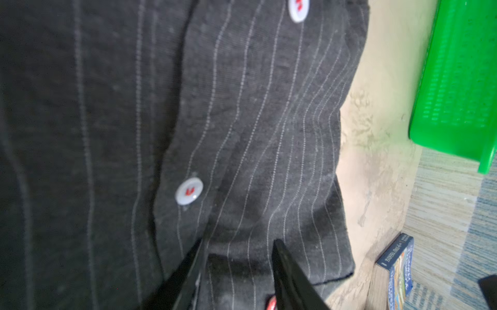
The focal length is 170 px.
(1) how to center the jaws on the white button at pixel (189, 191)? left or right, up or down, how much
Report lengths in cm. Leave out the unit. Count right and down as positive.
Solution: -2.1, -3.8
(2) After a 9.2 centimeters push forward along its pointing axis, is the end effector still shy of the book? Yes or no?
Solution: yes
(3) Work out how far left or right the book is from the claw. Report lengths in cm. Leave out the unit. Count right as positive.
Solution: 30.7
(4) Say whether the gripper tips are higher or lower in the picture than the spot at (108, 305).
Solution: higher
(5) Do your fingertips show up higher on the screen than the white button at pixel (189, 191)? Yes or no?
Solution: no
